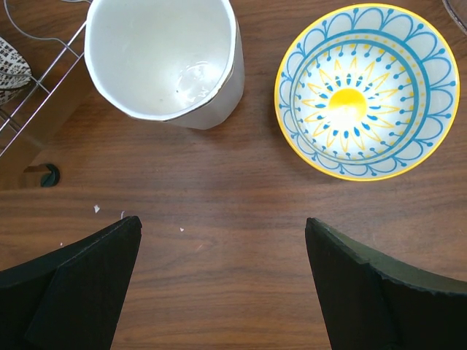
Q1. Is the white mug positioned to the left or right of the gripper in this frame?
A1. left

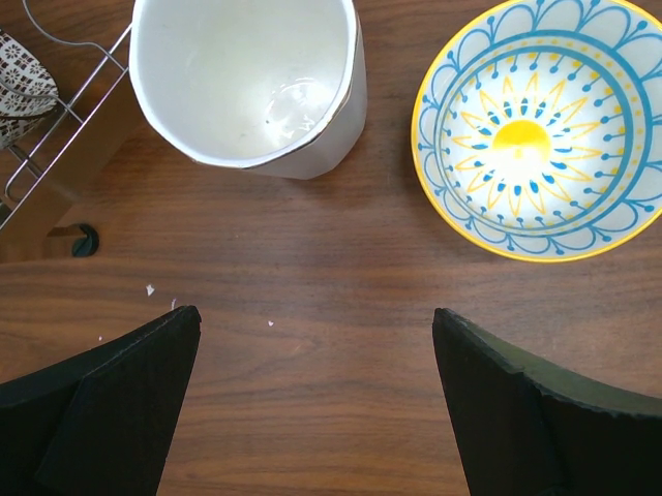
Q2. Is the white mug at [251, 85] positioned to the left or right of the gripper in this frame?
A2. left

